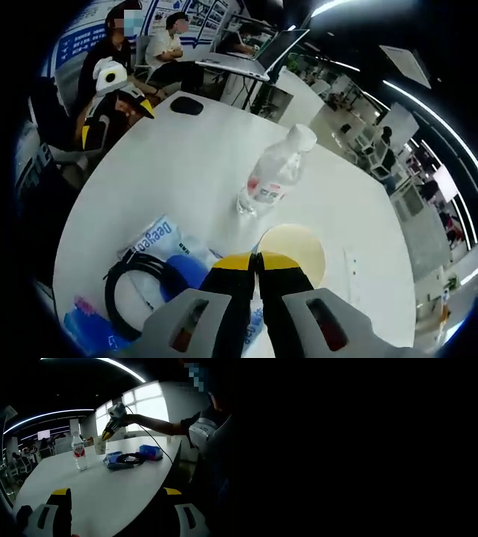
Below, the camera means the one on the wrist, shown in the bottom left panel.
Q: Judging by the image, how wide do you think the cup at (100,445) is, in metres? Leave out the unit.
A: 0.060
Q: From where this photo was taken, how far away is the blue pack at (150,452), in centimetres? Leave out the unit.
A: 37.0
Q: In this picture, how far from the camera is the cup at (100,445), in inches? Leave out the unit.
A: 15.3
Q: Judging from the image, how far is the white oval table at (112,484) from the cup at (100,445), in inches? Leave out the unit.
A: 9.0
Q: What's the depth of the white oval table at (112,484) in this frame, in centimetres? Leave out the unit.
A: 21.3
